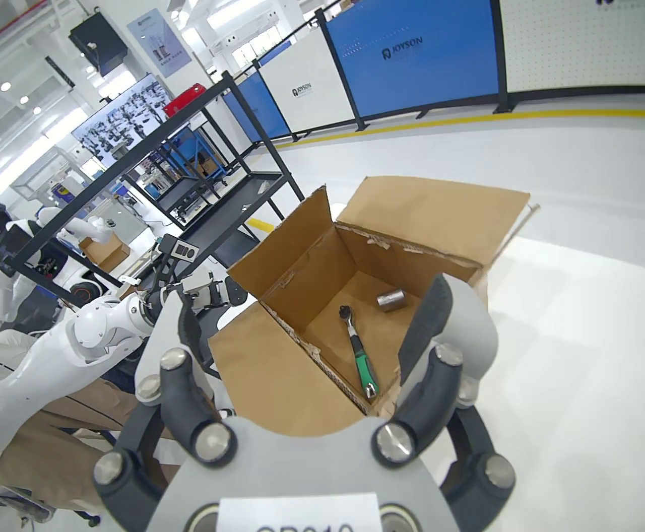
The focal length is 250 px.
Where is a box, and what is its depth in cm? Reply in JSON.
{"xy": [285, 362], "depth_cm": 33.7}
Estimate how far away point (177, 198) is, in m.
1.519
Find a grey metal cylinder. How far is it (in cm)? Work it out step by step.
Position in the image: (393, 300)
Edges: (378, 305), (405, 297)
Apparent size = √((405 − 378)² + (305 − 297)²) = 28 px
True size ≈ 5.4 cm
Distance from the camera = focal length × true size ÷ apparent size = 250 × 5.4 ÷ 28 = 48.2 cm
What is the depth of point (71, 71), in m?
2.901
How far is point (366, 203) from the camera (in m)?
0.479
